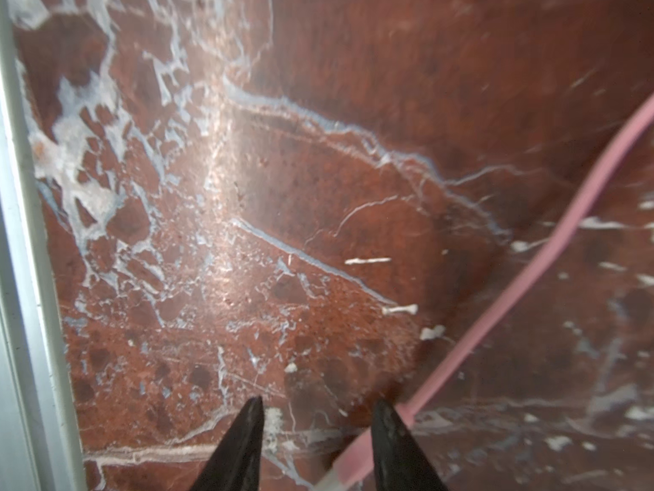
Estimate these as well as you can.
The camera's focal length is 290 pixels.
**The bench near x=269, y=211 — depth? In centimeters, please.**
10.0

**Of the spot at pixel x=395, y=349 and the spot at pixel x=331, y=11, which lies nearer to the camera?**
spot at pixel x=331, y=11

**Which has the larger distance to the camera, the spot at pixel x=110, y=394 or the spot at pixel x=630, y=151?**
spot at pixel x=110, y=394

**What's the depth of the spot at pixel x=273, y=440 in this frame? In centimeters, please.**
12.0

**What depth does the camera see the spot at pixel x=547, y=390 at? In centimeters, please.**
11.3

